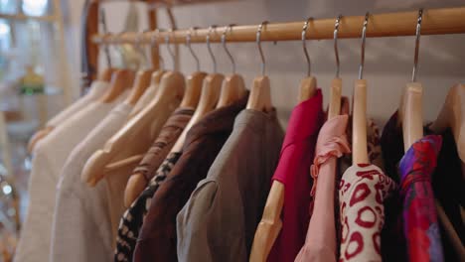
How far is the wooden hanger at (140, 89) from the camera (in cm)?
69.8
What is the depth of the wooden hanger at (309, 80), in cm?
46.0
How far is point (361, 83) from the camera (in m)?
0.38
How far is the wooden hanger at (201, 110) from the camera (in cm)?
56.9
